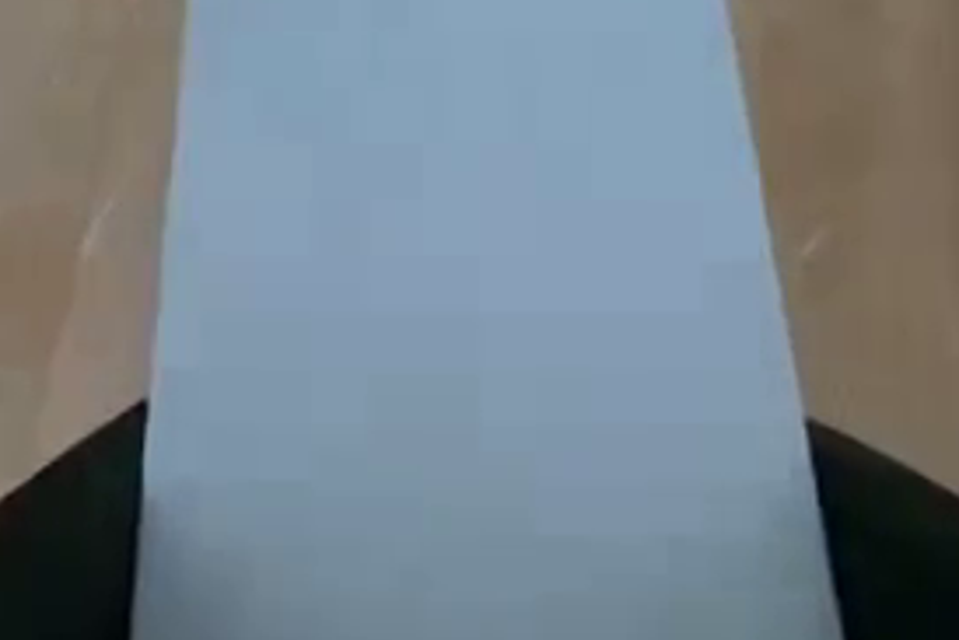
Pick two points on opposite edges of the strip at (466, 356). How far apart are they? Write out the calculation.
True size: about 4.5 cm
Endpoints: (155, 356), (792, 356)
Apparent size = 792 - 155 = 637 px
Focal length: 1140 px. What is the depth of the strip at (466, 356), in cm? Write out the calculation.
Depth = focal length * true size / apparent size = 1140 * 4.5 / 637 = 8.1 cm
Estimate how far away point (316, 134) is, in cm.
8.8
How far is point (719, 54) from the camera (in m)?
0.091
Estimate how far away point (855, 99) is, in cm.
14.8
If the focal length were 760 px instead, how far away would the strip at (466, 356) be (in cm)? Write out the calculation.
Depth = focal length * true size / apparent size = 760 * 4.5 / 637 = 5.4 cm
